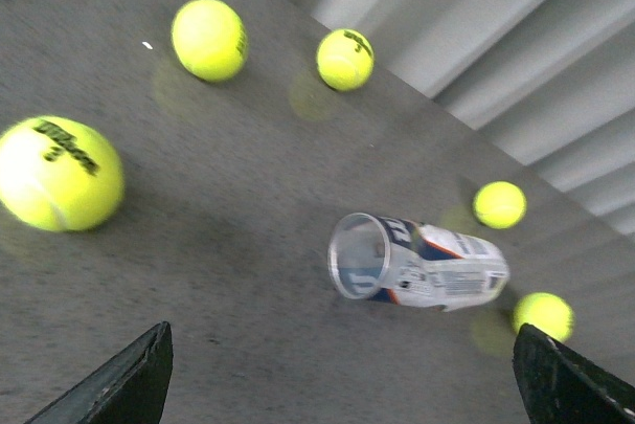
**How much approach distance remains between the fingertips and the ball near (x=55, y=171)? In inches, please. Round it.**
5 inches

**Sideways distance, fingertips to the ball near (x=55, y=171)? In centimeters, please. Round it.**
14 centimeters to the left

